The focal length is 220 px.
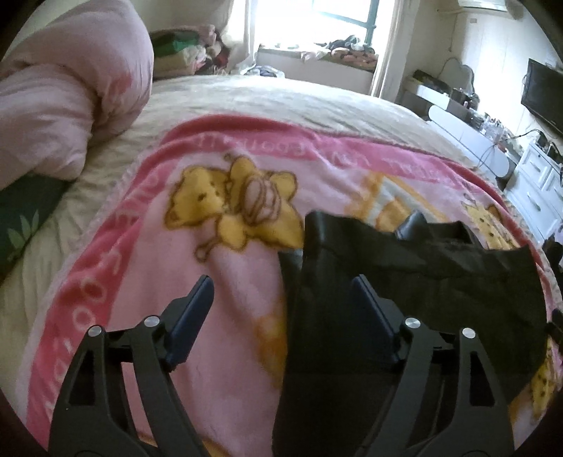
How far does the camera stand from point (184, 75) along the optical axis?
48.15 inches

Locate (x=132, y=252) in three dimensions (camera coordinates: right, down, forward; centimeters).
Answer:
(-17.4, 3.3, 21.1)

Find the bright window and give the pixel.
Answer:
(317, 21)

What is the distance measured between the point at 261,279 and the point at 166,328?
5.81 inches

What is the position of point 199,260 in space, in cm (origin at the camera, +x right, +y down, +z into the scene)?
(-8.7, 3.9, 21.8)

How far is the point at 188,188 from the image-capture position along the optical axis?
0.299 meters

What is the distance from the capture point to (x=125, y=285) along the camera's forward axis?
18.2cm

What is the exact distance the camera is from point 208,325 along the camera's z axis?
0.558 ft

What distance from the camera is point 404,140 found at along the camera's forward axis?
0.609 metres

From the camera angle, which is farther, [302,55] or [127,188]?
[302,55]

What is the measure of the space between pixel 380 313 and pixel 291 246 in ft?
0.569

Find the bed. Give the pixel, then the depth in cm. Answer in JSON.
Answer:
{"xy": [267, 94], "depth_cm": 82.5}

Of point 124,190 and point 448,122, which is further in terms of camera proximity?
point 448,122

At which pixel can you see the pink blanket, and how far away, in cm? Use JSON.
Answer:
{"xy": [246, 267], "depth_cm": 21.9}

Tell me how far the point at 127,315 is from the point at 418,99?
2.959 m

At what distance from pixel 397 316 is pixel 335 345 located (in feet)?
0.249

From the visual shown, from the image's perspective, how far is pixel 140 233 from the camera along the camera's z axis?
23.0 cm

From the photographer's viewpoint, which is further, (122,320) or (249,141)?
(249,141)

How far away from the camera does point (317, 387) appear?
0.364 ft

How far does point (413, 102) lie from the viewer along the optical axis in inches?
78.51
